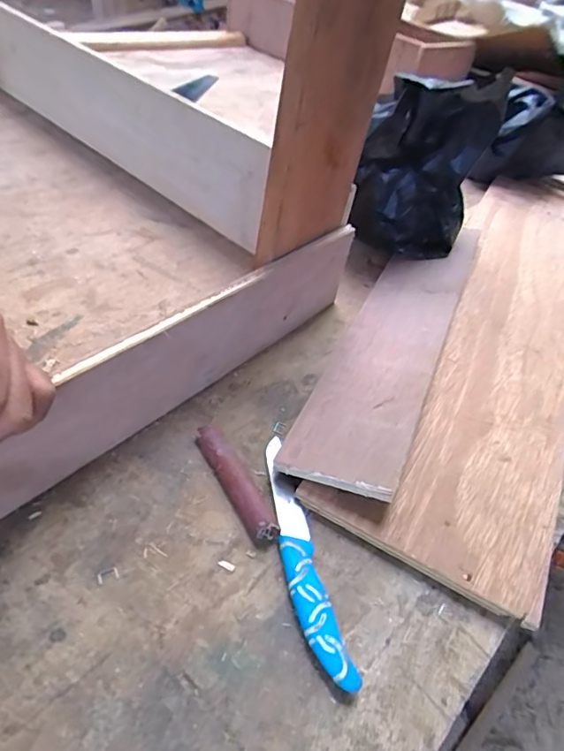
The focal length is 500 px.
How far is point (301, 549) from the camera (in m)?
0.339
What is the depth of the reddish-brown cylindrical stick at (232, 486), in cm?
37.1
